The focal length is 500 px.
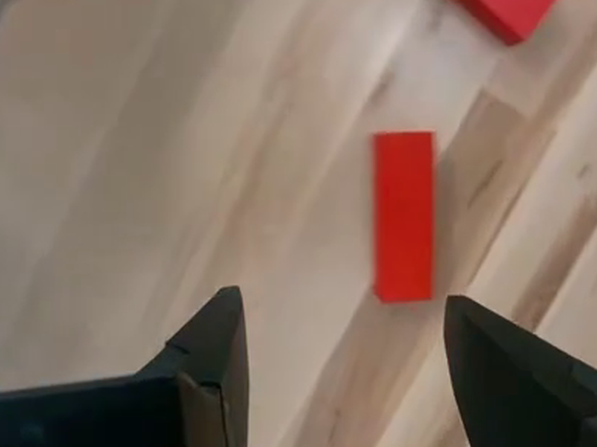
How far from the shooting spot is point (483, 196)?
227mm

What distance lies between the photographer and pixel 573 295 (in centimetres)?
23.6

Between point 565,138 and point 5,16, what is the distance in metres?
0.248

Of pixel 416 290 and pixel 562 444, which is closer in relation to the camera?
pixel 562 444

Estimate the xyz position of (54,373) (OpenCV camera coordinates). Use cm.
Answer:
(-10.8, 6.6, 22.6)

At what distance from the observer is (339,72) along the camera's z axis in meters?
0.217

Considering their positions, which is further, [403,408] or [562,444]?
[403,408]

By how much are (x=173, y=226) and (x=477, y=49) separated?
157mm

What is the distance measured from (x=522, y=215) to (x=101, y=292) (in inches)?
7.74

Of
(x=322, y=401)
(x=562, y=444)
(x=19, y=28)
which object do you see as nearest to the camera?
(x=562, y=444)

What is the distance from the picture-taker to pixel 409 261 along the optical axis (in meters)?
0.222

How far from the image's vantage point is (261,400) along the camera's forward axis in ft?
0.766

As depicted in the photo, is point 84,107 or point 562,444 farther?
point 84,107

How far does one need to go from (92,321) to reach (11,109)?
0.094m

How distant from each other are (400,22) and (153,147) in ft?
0.394

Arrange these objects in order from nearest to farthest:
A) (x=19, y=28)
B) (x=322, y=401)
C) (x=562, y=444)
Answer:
(x=562, y=444) < (x=19, y=28) < (x=322, y=401)

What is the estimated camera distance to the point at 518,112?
22.3cm

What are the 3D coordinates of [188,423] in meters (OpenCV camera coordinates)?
(-0.009, 0.017, 0.044)

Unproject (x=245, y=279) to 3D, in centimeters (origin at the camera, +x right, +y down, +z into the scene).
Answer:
(-2.4, 2.6, 22.6)

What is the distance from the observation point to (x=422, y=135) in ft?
0.706

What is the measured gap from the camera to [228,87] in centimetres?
21.5

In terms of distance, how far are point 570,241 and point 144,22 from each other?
0.218m

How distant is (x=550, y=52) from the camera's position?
0.723 feet
